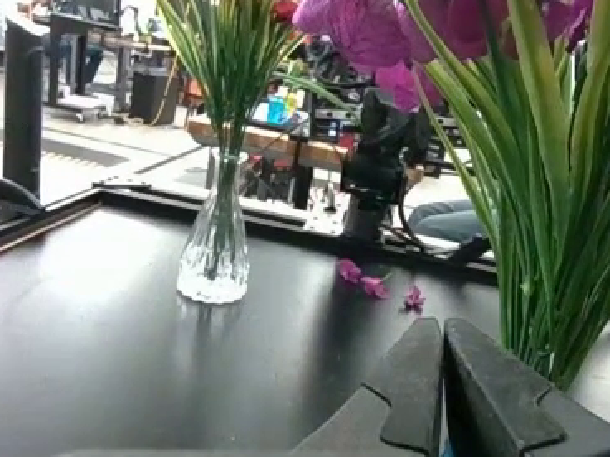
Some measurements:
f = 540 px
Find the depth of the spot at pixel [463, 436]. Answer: roughly 8.0 cm
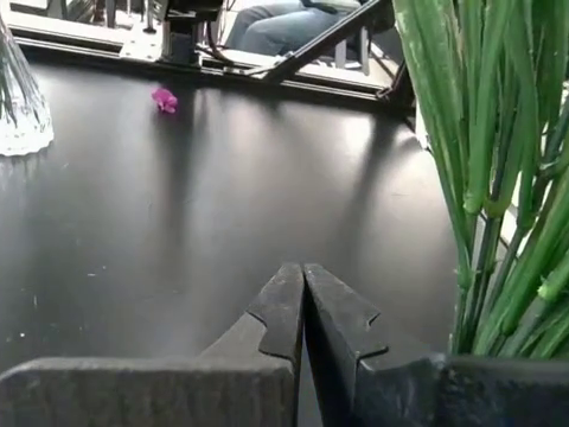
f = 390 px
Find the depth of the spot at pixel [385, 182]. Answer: roughly 48.0 cm
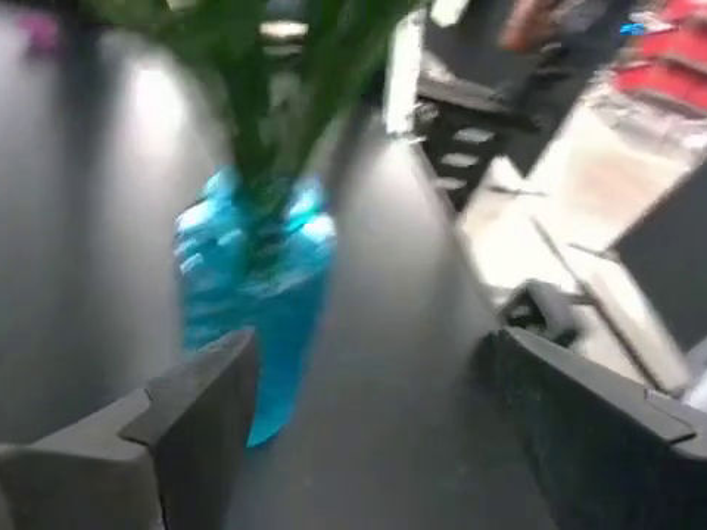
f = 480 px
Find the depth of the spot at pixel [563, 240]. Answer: roughly 233.1 cm
